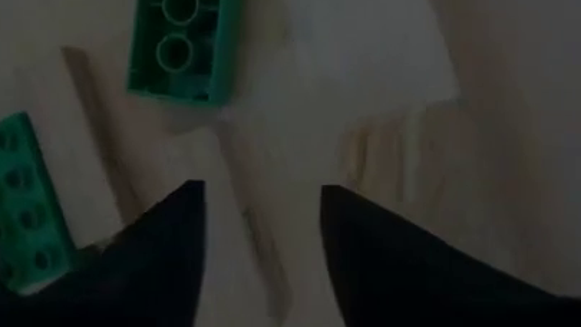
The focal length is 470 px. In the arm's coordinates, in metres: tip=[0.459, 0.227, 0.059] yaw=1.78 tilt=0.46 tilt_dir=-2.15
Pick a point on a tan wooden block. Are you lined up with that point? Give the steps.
Tan wooden block: pixel (349, 16)
Where the gripper would land: (310, 163)
Error right in the picture: about 0.012 m
Error up in the picture: about 0.052 m
Picture right, in the arm's axes = (cos(yaw), sin(yaw)) = (cos(1.78), sin(1.78)) = (-0.208, 0.978)
Picture up, in the arm's axes = (-sin(yaw), cos(yaw)) = (-0.978, -0.208)
Move = error right * picture right + error up * picture up = 0.012 * (-0.208, 0.978) + 0.052 * (-0.978, -0.208) = (-0.053, 0.001) m
Goal = tip + move = (0.459, 0.227) + (-0.053, 0.001) = (0.406, 0.228) m
Distance to move = sqrt((-0.053)^2 + 0.001^2) = 0.053 m
Lined up (within 0.02 m)? 0.053 >= 0.02, so no
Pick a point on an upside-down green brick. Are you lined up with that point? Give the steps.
Upside-down green brick: pixel (184, 2)
Where the gripper would land: (310, 163)
Error right in the picture: about -0.040 m
Error up in the picture: about 0.057 m
Picture right, in the arm's axes = (cos(yaw), sin(yaw)) = (cos(1.78), sin(1.78)) = (-0.208, 0.978)
Picture up, in the arm's axes = (-sin(yaw), cos(yaw)) = (-0.978, -0.208)
Move = error right * picture right + error up * picture up = -0.040 * (-0.208, 0.978) + 0.057 * (-0.978, -0.208) = (-0.047, -0.051) m
Goal = tip + move = (0.459, 0.227) + (-0.047, -0.051) = (0.412, 0.176) m
Distance to move = sqrt((-0.047)^2 + (-0.051)^2) = 0.069 m
Lined up (within 0.02 m)? 0.069 >= 0.02, so no
